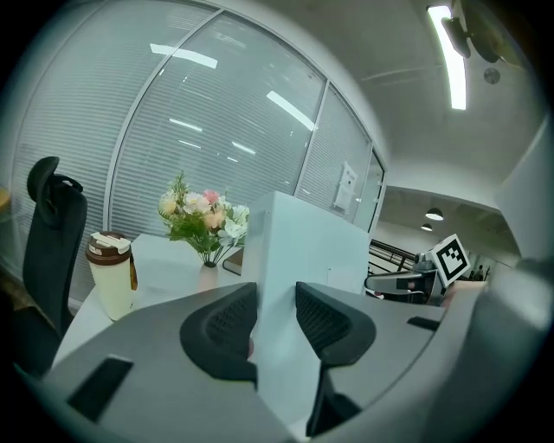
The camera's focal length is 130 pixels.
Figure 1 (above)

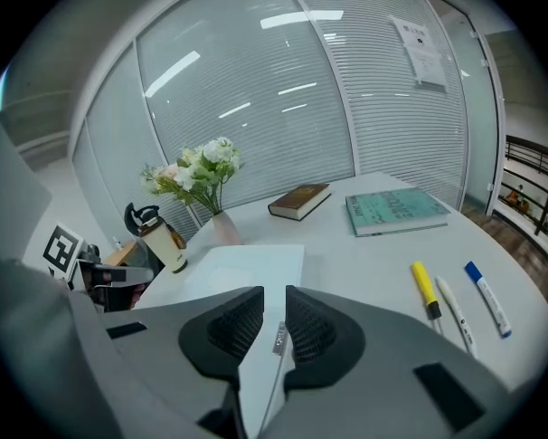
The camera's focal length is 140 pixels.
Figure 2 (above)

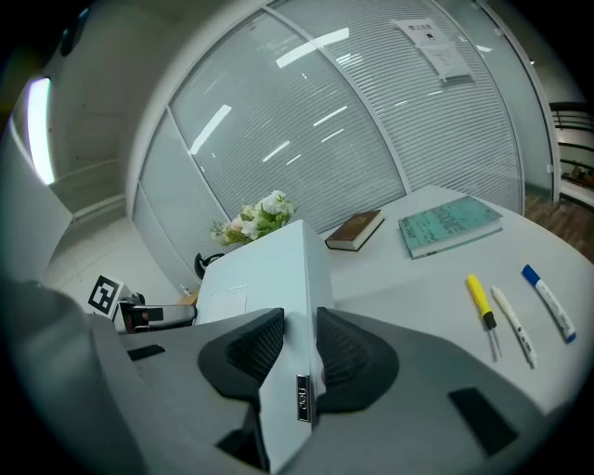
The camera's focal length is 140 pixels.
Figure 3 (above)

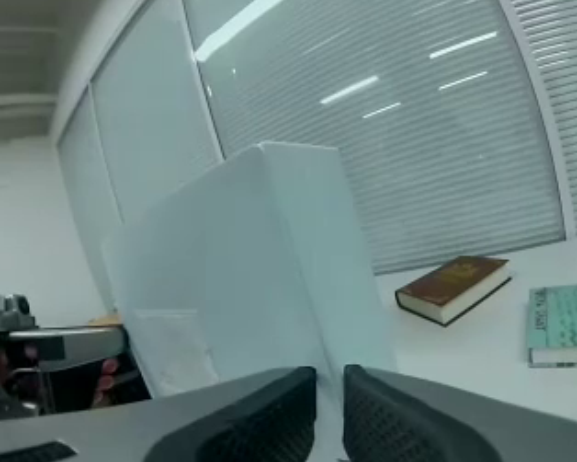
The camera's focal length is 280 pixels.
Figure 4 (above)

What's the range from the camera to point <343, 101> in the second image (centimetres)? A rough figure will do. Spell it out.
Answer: fifty-one centimetres
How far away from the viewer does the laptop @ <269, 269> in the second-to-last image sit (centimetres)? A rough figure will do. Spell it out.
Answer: fourteen centimetres
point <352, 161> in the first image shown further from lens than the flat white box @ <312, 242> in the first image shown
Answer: yep
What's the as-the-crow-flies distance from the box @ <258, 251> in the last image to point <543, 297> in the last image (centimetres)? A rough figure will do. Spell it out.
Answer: fifty-one centimetres
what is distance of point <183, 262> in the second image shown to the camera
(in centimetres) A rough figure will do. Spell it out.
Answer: forty-one centimetres
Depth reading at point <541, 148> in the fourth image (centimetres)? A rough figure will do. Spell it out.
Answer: fifty-five centimetres
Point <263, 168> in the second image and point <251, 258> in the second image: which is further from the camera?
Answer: point <263, 168> in the second image
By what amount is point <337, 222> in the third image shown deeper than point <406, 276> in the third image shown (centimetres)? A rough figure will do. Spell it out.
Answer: fifty-five centimetres
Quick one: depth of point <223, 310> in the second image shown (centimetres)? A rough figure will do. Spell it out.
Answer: seven centimetres
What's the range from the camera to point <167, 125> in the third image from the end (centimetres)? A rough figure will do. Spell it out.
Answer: sixty-three centimetres
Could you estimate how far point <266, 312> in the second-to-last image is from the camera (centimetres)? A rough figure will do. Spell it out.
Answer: ten centimetres
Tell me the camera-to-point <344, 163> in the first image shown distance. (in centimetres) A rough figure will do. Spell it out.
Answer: one hundred twenty-five centimetres
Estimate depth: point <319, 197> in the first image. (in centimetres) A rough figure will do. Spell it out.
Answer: one hundred sixteen centimetres
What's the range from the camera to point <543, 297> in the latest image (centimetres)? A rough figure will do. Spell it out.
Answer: thirty-five centimetres
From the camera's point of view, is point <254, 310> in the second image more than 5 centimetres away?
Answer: yep
